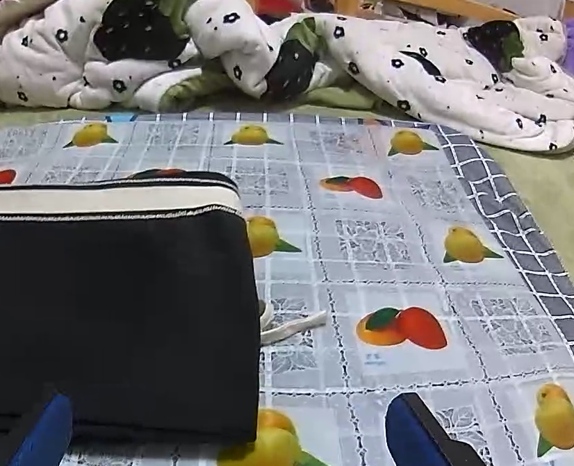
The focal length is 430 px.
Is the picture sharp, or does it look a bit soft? It looks a bit soft and grainy, though the main shapes are clear.
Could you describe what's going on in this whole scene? A folded black fabric item with a cream band along its top lies on a pale sheet printed with fruit and a grid pattern. Behind it is a rumpled white blanket with dark flower shapes and green patches. Two blue-and-black gripper tips show at the bottom edge.
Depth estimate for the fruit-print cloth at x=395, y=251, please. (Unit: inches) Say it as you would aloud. eighteen inches
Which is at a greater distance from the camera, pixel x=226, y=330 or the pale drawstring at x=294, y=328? the pale drawstring at x=294, y=328
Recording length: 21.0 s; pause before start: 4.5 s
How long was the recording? 21.0 s
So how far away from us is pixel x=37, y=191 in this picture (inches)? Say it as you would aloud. fifteen inches
